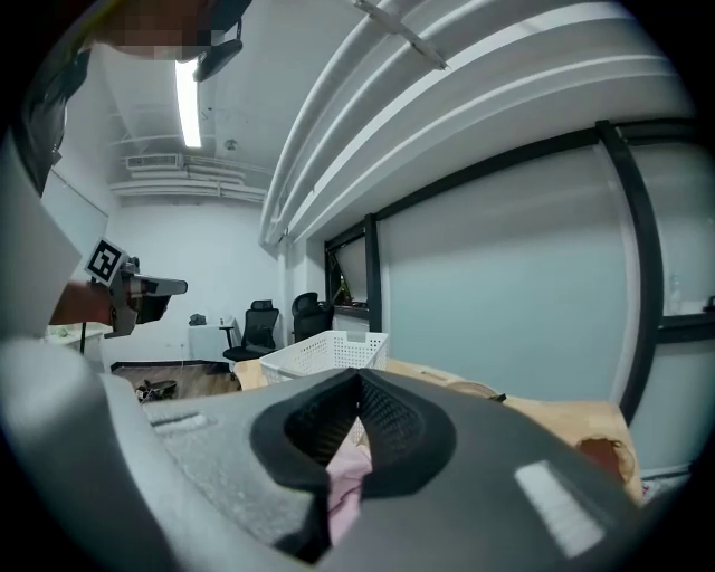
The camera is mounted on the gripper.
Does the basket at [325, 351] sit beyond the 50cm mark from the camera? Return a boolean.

True

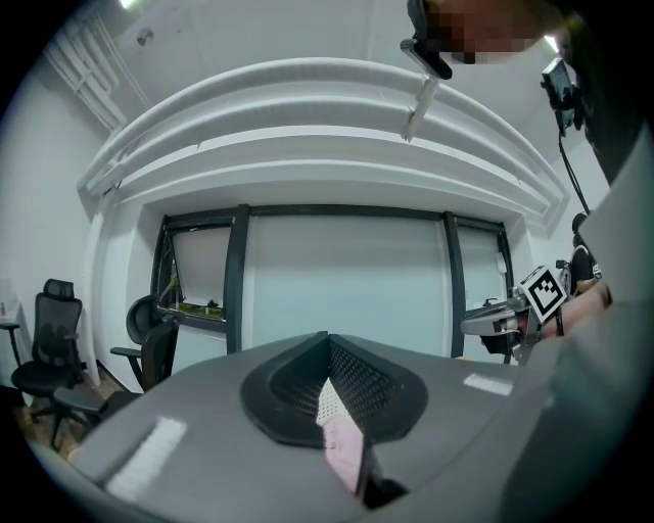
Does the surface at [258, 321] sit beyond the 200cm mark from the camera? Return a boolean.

False

